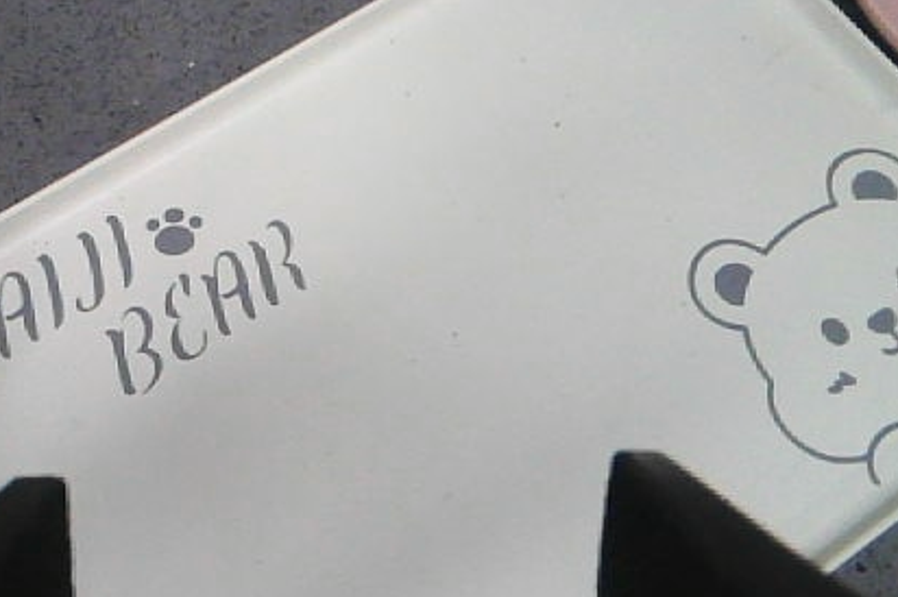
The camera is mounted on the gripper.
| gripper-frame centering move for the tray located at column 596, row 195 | 10.7 cm right; 5.6 cm down. |
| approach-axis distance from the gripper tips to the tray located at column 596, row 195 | 29.2 cm. |
